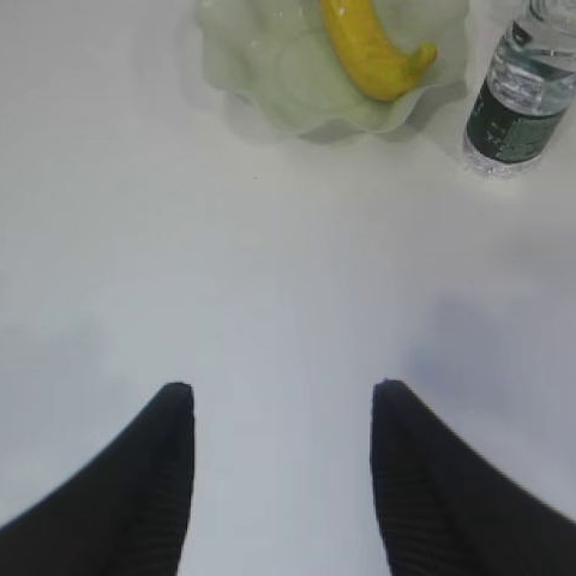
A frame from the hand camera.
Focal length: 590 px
the banana vertical misalignment, end effector frame = 51 mm up
offset from gripper axis to the bottle @ <543, 59> = 159 mm to the right; 61 mm up
remaining stroke from the fingertips to the bottle @ <543, 59> = 282 mm
the banana observed depth = 456 mm
the banana lateral position vs fingertips = 80 mm to the right
